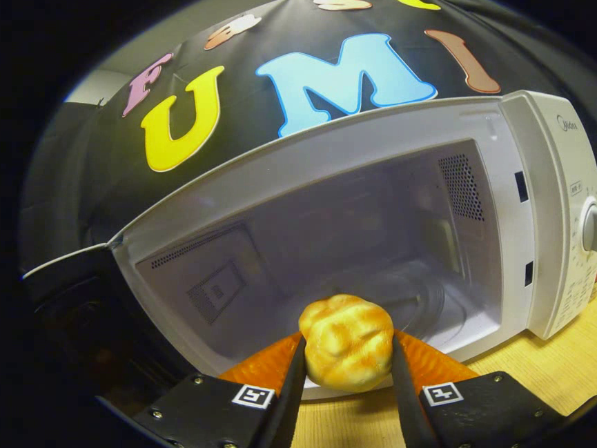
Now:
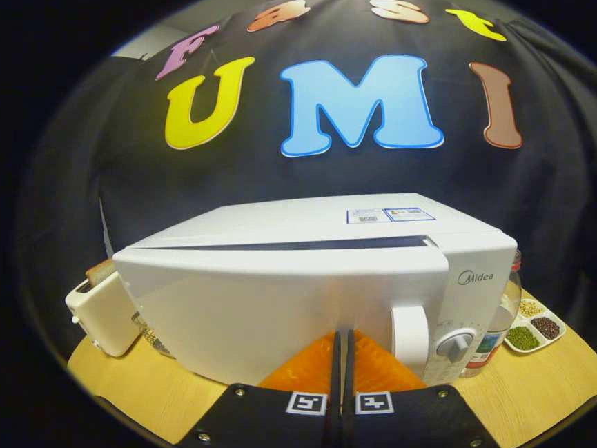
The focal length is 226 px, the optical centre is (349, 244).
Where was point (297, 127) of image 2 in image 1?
[290, 111]
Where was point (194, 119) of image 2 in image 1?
[175, 136]
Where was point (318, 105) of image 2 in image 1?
[305, 88]
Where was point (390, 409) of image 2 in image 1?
on the gripper
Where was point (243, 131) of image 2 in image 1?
[230, 135]
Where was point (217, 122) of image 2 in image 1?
[202, 131]
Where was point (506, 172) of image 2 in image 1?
hidden
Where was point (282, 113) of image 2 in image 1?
[269, 105]
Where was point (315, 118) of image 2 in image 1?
[305, 99]
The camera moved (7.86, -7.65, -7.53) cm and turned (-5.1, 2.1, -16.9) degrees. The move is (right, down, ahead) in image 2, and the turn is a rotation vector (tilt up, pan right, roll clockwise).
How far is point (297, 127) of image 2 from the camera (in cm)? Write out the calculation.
Match in image 1: (290, 111)
Lens distortion: too large to triangulate
Estimated depth ~ 42.0 cm
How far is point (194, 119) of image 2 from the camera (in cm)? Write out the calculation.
Match in image 1: (175, 136)
Lens distortion: too large to triangulate
Estimated depth ~ 40.7 cm
